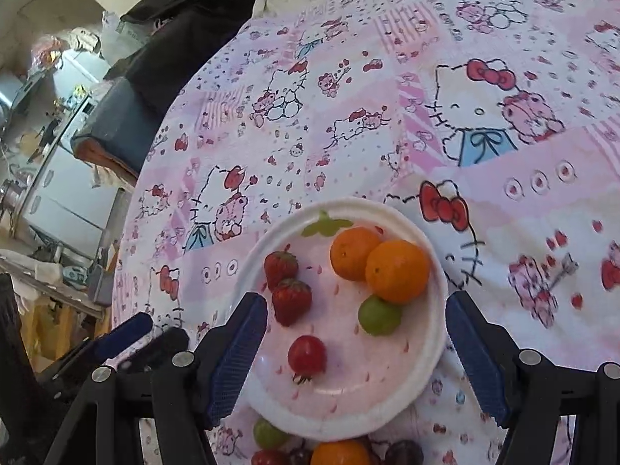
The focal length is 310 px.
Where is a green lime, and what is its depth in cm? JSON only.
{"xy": [378, 316], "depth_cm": 20.9}
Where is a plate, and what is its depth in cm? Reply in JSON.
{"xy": [372, 378], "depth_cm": 21.1}
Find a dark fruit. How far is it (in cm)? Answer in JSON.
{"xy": [403, 457], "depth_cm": 15.5}
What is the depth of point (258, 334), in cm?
10.5
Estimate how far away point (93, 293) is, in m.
1.141
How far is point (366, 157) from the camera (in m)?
0.290
